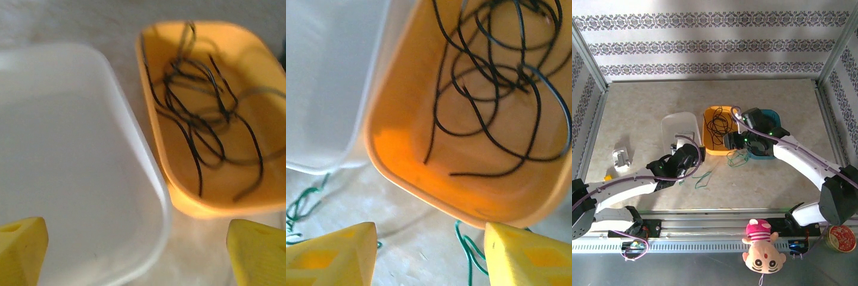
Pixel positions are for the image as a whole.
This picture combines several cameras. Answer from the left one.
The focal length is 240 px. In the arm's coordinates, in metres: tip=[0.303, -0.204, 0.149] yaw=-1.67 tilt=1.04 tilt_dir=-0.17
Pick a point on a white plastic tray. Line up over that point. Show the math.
White plastic tray: at (55, 155)
Going straight down, the gripper lands at: (118, 266)
Offset right in the picture ≈ -0.074 m
Offset up in the picture ≈ 0.107 m
Picture right, in the arm's axes = (cos(yaw), sin(yaw)) = (cos(-1.67), sin(-1.67)) = (-0.099, -0.995)
Picture up, in the arm's axes = (-sin(yaw), cos(yaw)) = (0.995, -0.099)
Move = offset right × picture right + offset up × picture up = -0.074 × (-0.099, -0.995) + 0.107 × (0.995, -0.099) = (0.114, 0.063) m
Target = tip + move = (0.303, -0.204) + (0.114, 0.063) = (0.417, -0.141) m
Distance to move = √(0.114² + 0.063²) = 0.130 m
Lined up before the move (within 0.02 m)? 0.130 ≥ 0.02, so no
